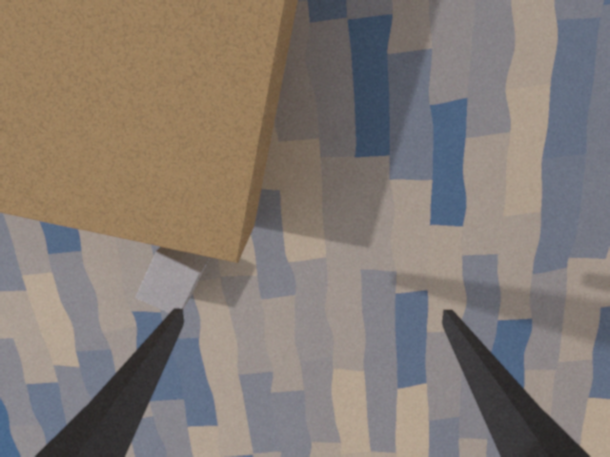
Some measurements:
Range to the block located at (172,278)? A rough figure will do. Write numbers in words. twenty-one centimetres
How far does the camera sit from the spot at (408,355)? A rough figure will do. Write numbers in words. twenty-five centimetres
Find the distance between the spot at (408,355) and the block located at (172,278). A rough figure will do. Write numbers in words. fourteen centimetres
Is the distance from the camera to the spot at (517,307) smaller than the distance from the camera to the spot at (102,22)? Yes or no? no
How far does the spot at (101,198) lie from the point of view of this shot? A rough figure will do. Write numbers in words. seventeen centimetres
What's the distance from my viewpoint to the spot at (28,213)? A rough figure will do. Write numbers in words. seventeen centimetres
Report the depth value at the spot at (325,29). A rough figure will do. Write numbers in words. twenty centimetres
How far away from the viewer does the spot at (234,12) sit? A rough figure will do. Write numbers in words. fifteen centimetres
